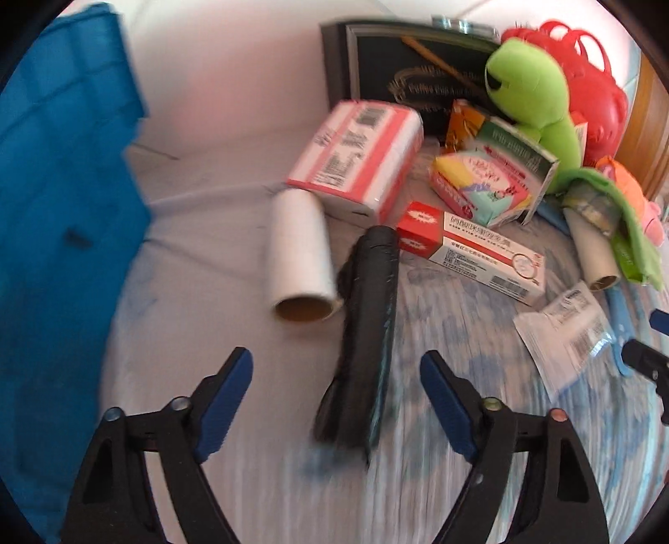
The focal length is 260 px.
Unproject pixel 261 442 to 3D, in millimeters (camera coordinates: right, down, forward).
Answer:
(-45, 100, 134)

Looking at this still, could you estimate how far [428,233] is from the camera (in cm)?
18.4

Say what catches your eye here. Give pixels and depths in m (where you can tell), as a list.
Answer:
- red basket (593, 84)
- green plush toy (530, 96)
- black roll (363, 335): 0.139 m
- white roll (299, 255): 0.158 m
- blue crate (63, 209)

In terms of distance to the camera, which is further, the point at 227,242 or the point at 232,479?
the point at 227,242

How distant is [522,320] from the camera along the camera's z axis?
6.26 inches

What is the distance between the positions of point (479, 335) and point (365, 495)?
0.131 metres

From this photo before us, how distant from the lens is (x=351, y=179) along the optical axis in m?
0.180

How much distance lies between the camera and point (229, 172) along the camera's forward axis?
0.297 m

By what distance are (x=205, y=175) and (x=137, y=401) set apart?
0.292 metres

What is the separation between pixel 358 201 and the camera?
0.176 m

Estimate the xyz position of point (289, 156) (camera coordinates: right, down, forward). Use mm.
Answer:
(-57, -164, 300)

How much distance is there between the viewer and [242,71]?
0.877 feet

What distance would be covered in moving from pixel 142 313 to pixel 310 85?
38.0 centimetres

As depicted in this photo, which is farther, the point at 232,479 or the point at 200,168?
the point at 200,168

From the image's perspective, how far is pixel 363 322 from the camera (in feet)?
0.471

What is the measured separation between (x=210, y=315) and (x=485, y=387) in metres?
0.208

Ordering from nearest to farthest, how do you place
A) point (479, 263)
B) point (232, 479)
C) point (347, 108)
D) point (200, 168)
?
point (232, 479)
point (479, 263)
point (347, 108)
point (200, 168)

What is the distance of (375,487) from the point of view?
115 mm
